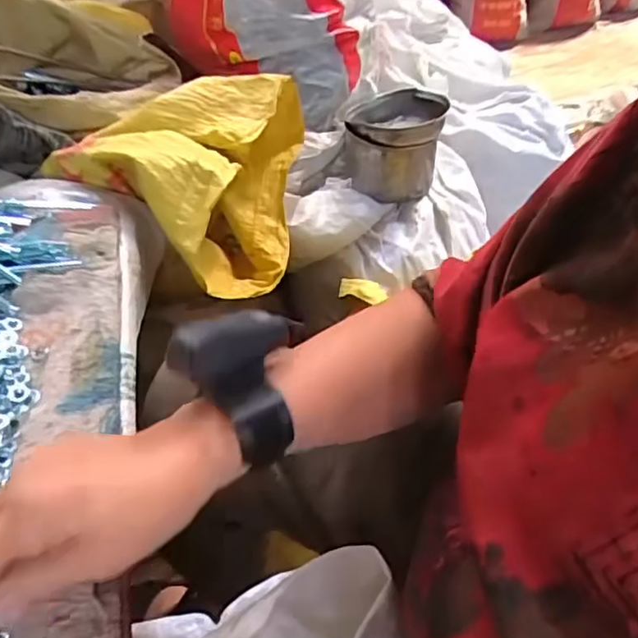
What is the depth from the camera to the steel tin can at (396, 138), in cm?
89.2
